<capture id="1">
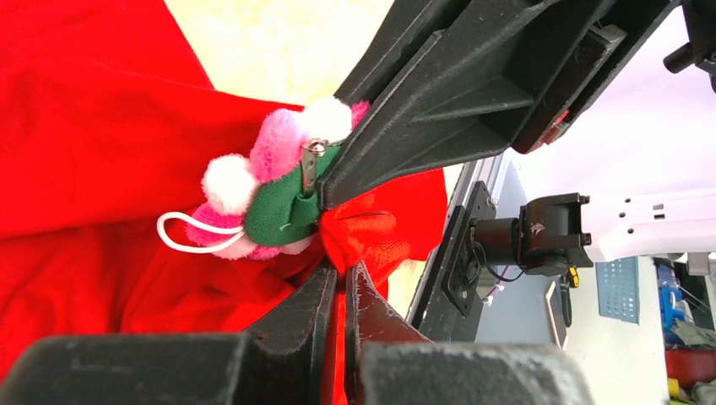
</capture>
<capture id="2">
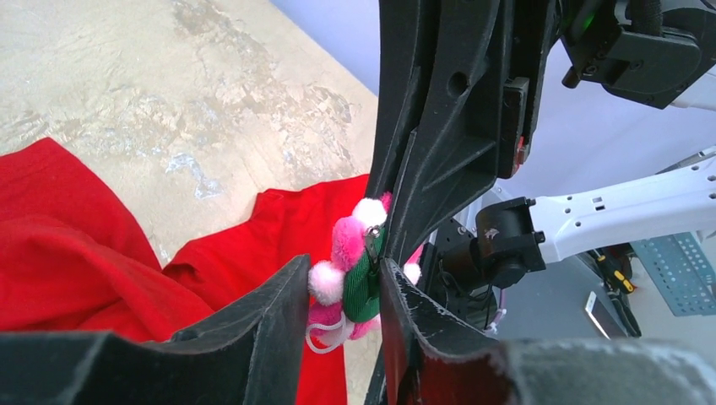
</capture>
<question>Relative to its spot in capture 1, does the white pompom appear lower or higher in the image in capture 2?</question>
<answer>lower</answer>
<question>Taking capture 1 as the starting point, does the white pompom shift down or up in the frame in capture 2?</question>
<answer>down</answer>
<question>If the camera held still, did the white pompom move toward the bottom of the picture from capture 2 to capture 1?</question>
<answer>no</answer>
